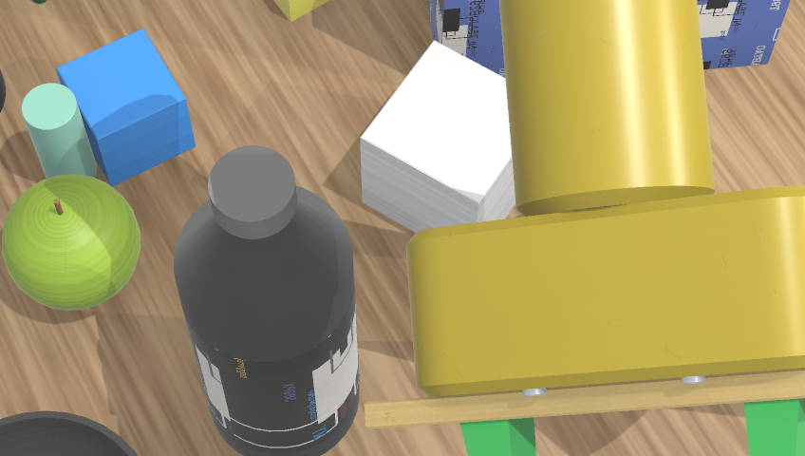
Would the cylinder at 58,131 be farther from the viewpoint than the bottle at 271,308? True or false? True.
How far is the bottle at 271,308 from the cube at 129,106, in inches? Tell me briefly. Straight-line distance, the bottle at 271,308 to the cube at 129,106: 7.7 in.
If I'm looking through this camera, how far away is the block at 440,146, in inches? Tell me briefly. The z-distance from the camera to the block at 440,146 is 29.0 in.
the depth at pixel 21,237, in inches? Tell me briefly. Pixel 21,237 sits 28.6 in from the camera.
